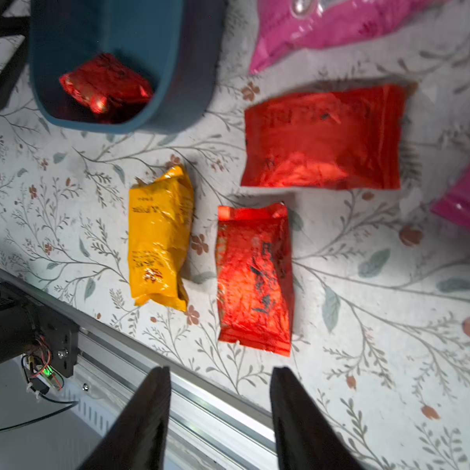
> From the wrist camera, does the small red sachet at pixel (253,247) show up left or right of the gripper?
Right, as far as I can tell.
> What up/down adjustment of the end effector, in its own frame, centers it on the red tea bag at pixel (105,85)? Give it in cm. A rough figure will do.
Shift 9 centimeters up.
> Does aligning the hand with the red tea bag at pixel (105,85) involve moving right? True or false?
False.
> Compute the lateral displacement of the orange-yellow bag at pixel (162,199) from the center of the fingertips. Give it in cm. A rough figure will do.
Maybe 5 centimeters to the left.
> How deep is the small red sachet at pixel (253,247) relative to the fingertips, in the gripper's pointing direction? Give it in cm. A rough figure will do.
10 centimeters.
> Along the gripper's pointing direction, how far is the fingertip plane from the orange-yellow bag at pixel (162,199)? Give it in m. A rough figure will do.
0.13 meters ahead.
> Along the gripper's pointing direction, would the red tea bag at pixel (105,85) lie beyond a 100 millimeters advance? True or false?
True.
